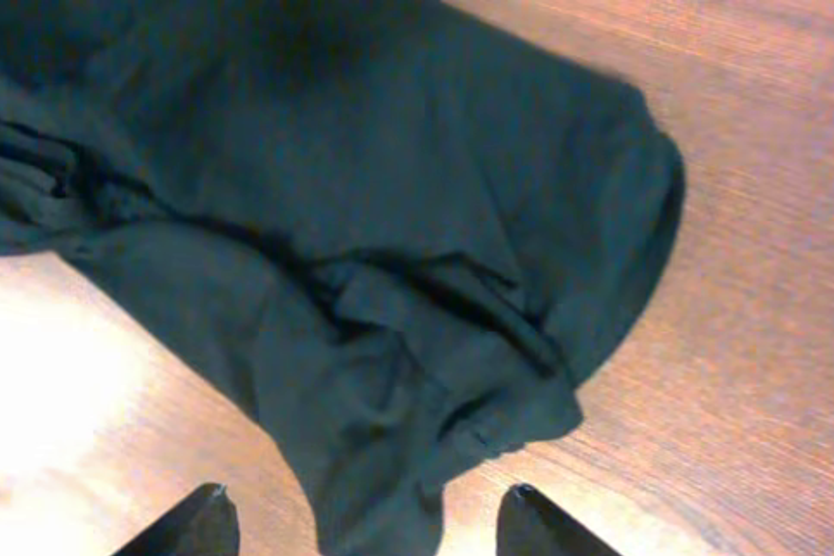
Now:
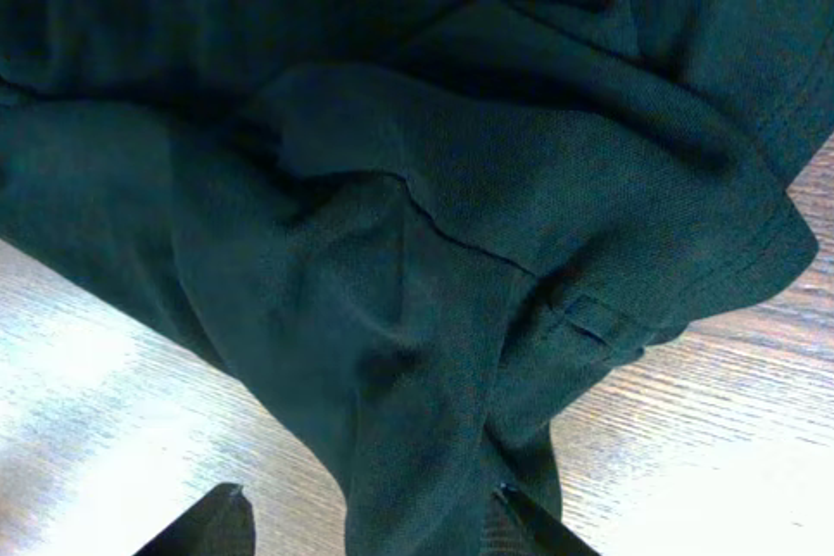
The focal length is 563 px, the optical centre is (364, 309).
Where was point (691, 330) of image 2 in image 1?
[524, 448]
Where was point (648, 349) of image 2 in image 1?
[503, 454]
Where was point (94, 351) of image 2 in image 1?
[143, 384]
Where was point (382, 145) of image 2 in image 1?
[396, 317]
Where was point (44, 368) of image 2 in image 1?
[92, 387]
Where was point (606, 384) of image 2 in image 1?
[479, 469]
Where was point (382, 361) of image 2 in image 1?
[361, 430]
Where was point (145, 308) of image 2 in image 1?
[203, 361]
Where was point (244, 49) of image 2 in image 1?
[324, 237]
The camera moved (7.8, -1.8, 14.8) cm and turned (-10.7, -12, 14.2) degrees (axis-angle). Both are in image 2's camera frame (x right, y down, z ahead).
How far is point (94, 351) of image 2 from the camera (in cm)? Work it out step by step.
In image 1: (143, 384)
Lens distortion: small
Without the rotation = (143, 384) rotated by (10.7, 12, -14.2) degrees = (282, 312)
Parallax in x = 282 - 94 = 188 px
Pixels from centre = 282 - 364 = -82 px
Depth = (focal length * move right - pixels from centre * move ahead) / parallax = (563 * 7.8 - (-82) * 14.8) / 188 = (4391.4 - (-1213.6)) / 188 = 5605 / 188 = 29.8 cm
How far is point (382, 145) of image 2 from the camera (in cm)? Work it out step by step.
In image 1: (396, 317)
Lens distortion: small
Without the rotation = (396, 317) rotated by (10.7, 12, -14.2) degrees = (506, 186)
Parallax in x = 506 - 382 = 124 px
Pixels from centre = 506 - 364 = 142 px
Depth = (focal length * move right - pixels from centre * move ahead) / parallax = (563 * 7.8 - 142 * 14.8) / 124 = (4391.4 - 2101.6) / 124 = 2289.8 / 124 = 18.5 cm
